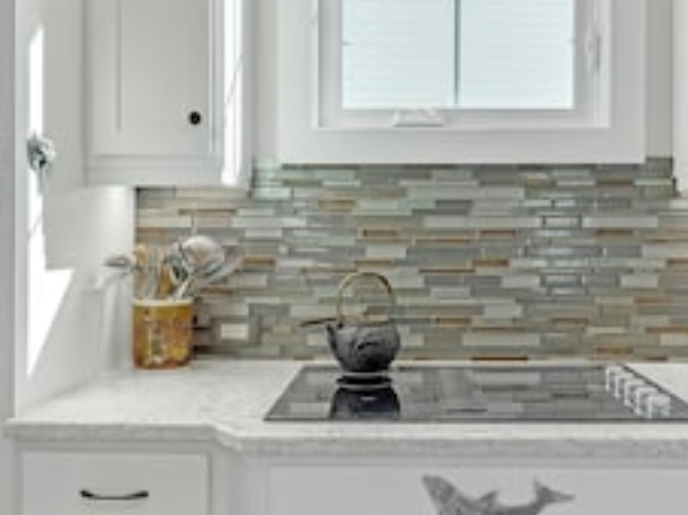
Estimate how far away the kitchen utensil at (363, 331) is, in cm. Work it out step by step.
Endpoints: (363, 269), (363, 380)
Actual span ≈ 23.6 cm
Span in the image = 380 − 269 = 111 px
Focal length ≈ 1020 px
Depth = focal length × actual span ÷ span in the image = 1020 × 23.6 ÷ 111 = 216.9 cm
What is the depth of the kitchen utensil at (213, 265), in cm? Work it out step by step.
Endpoints: (176, 262), (241, 262)
Actual span ≈ 15.8 cm
Span in the image = 241 − 176 = 65 px
Depth = focal length × actual span ÷ span in the image = 1020 × 15.8 ÷ 65 = 247.9 cm
